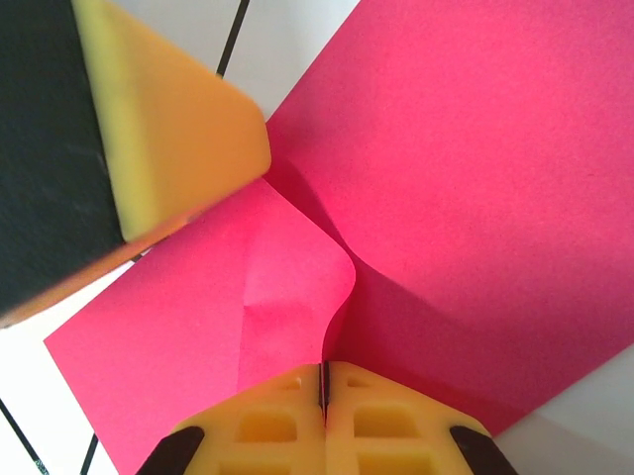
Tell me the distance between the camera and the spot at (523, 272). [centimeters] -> About 7.7 cm.
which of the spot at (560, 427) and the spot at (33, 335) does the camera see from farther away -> The spot at (33, 335).
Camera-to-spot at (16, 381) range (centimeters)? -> About 17.6 cm.
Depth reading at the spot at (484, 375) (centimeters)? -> About 7.9 cm.
